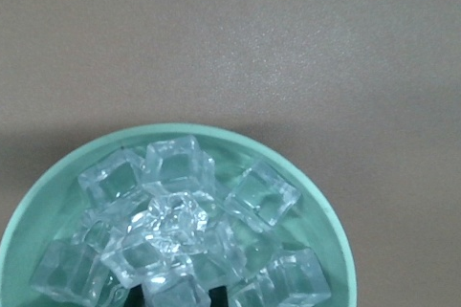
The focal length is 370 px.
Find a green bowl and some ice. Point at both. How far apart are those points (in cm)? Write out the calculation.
Green bowl: at (46, 214), depth ≈ 14.3 cm
Ice: at (261, 197), depth ≈ 15.0 cm
Difference across the image ≈ 8.4 cm
Depth difference = 15.0 - 14.3 = 0.7 cm
Distance = √(difference across the image² + depth difference²) = √(8.4² + 0.7²) = 8.4 cm
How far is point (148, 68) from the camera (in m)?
0.176
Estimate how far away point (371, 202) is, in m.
0.188
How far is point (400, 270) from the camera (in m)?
0.194
